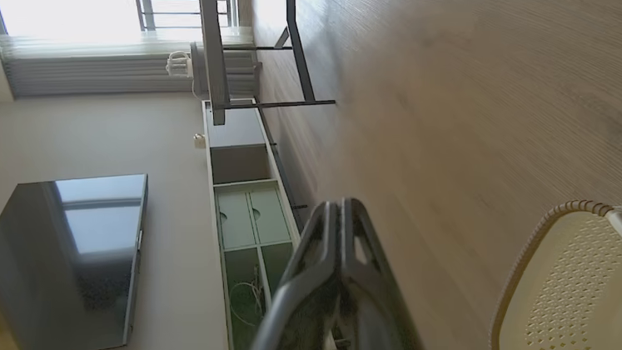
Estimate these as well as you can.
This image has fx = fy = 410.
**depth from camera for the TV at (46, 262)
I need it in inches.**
75.2 in

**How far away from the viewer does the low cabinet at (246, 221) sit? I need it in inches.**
75.7 in

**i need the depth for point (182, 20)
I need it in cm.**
352.2 cm

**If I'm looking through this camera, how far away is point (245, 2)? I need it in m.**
3.413 m

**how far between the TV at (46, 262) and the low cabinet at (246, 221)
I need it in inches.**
35.2 in

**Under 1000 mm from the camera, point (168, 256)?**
no

